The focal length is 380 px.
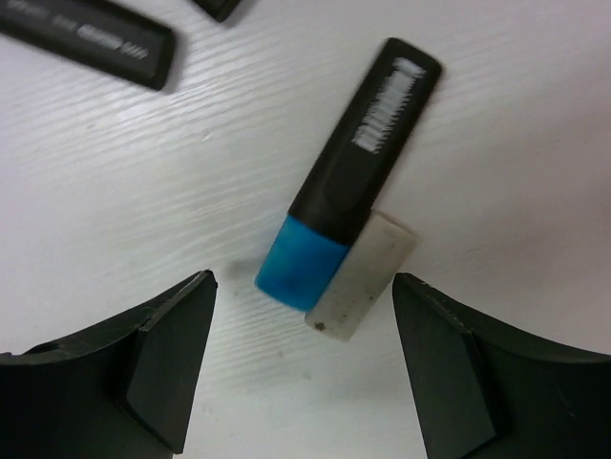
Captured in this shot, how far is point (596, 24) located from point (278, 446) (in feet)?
0.708

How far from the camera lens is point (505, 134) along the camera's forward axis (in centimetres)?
14.0

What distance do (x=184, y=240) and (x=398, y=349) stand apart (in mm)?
103

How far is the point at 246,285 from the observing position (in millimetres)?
161

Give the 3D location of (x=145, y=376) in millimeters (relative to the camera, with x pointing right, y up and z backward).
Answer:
(-37, -35, -88)

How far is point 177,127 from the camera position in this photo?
0.147 m

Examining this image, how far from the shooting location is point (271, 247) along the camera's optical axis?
0.503 ft

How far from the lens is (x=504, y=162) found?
14.2 centimetres

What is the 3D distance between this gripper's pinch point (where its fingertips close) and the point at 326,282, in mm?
10

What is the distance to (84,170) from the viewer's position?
153 millimetres

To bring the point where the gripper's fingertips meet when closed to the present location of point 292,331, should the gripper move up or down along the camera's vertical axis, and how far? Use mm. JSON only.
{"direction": "down", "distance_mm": 24}

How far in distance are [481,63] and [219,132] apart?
0.100 m

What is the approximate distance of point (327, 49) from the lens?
13.7cm

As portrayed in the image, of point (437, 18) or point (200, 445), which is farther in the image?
point (200, 445)

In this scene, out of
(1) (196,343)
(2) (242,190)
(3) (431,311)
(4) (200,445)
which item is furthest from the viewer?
(4) (200,445)

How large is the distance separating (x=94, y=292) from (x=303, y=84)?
12.6cm

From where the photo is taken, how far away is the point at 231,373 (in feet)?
0.565

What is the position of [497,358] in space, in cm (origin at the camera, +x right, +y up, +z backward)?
(3.6, -2.4, -6.9)

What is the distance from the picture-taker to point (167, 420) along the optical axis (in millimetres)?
102

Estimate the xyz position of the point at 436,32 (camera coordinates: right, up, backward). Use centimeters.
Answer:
(4.8, 7.0, -13.3)

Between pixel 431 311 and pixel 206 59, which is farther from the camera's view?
pixel 206 59

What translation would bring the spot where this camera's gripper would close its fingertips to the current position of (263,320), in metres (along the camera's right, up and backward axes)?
(-0.017, -0.020, -0.016)

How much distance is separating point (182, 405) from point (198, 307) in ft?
0.102

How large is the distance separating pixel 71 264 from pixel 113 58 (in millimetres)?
89

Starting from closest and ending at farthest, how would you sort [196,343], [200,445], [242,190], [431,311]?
[431,311] < [196,343] < [242,190] < [200,445]

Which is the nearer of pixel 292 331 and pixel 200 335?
pixel 200 335

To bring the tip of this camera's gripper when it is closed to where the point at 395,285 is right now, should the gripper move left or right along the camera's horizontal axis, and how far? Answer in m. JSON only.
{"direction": "right", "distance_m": 0.036}
